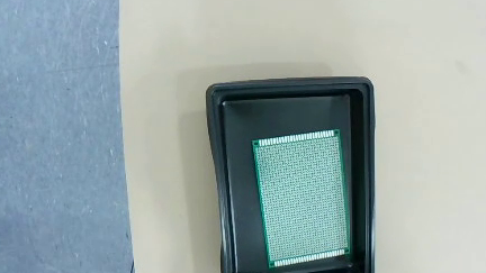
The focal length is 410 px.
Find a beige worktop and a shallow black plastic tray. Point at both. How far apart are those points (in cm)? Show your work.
Beige worktop: pixel (467, 80), depth ≈ 36.3 cm
Shallow black plastic tray: pixel (289, 90), depth ≈ 31.8 cm
Gap in the image plane ≈ 19.5 cm
Depth gap = 36.3 - 31.8 = 4.5 cm
Total distance = sqrt(gap in the image plane^2 + depth gap^2) = sqrt(19.5^2 + 4.5^2) = 20.0 cm
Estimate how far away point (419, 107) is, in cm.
36.2
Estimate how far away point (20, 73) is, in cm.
111.0
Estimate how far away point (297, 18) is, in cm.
33.6
